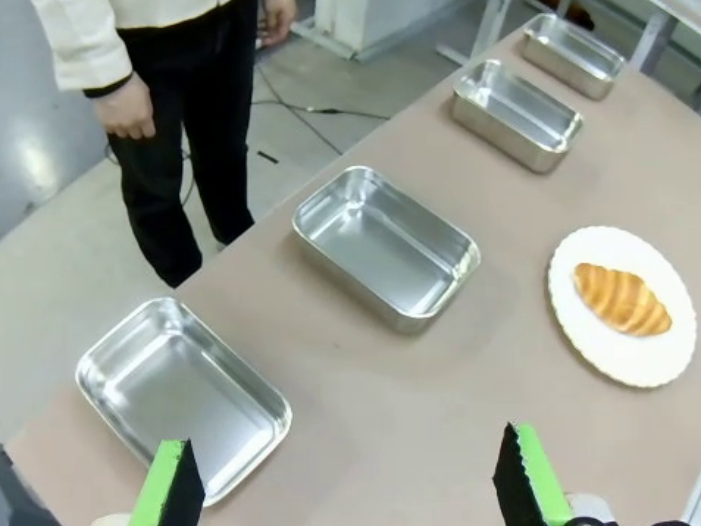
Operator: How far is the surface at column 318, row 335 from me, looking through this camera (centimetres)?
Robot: Roughly 54.3 cm.
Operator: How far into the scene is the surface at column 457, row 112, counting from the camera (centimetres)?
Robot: The camera is 73.8 cm from the surface at column 457, row 112.
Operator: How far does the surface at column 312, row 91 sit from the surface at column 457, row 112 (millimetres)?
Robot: Estimated: 1494 mm.
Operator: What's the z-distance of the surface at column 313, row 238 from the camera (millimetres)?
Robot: Maybe 598 mm.
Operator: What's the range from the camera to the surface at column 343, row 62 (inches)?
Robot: It's about 88.7 in away.
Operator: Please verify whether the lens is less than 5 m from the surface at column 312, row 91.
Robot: yes
